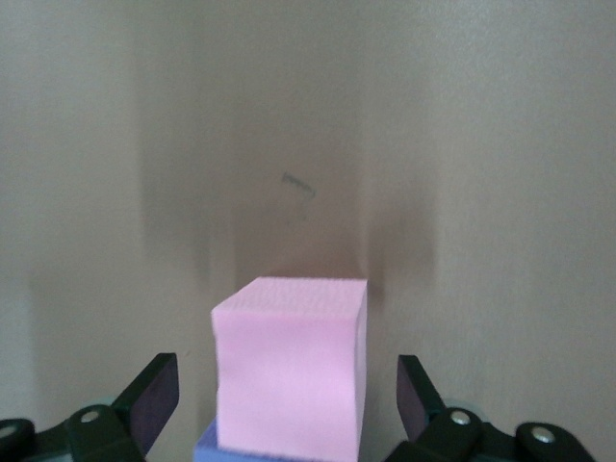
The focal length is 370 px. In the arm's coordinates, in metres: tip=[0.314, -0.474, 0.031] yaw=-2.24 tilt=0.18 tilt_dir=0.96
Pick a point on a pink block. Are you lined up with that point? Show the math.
Pink block: at (290, 370)
Where the gripper would land: (287, 376)
Gap right in the picture ≈ 0.006 m
Gap up in the picture ≈ 0.011 m
Picture right, in the arm's axes = (cos(yaw), sin(yaw)) = (cos(-2.24), sin(-2.24)) = (-0.620, -0.784)
Picture up, in the arm's axes = (-sin(yaw), cos(yaw)) = (0.784, -0.620)
Move = gap right × picture right + gap up × picture up = 0.006 × (-0.620, -0.784) + 0.011 × (0.784, -0.620) = (0.005, -0.012) m
Goal = tip + move = (0.314, -0.474) + (0.005, -0.012) = (0.319, -0.486) m
Length of the move = √(0.005² + (-0.012)²) = 0.013 m
Lined up (within 0.02 m)? 0.013 < 0.02, so yes
